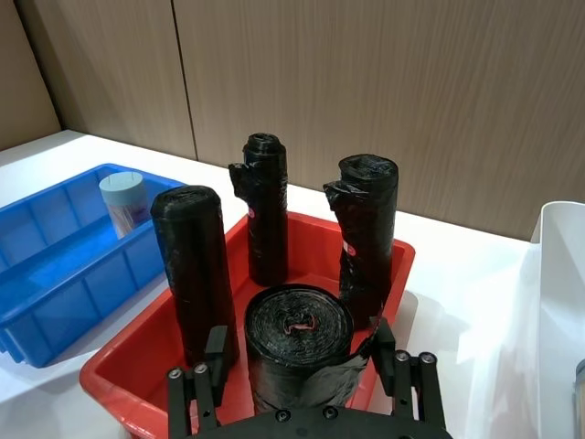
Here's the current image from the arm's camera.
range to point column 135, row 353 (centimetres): 26.3
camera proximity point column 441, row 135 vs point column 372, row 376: point column 372, row 376
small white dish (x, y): no small white dish in this image
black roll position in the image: column 299, row 351
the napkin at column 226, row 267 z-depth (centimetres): not in view
